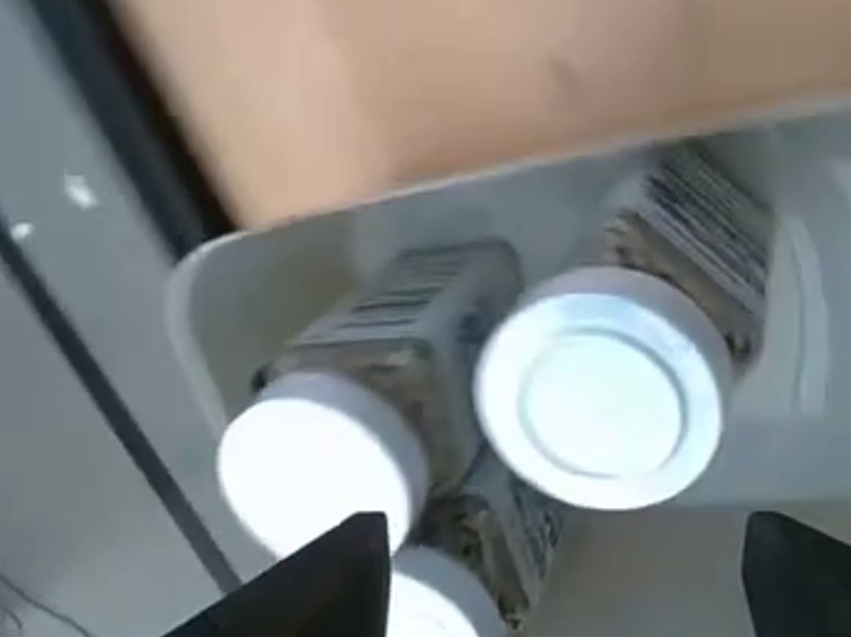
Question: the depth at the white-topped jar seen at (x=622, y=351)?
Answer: 5.5 inches.

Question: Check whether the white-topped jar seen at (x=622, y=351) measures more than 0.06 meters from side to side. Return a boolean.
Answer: False

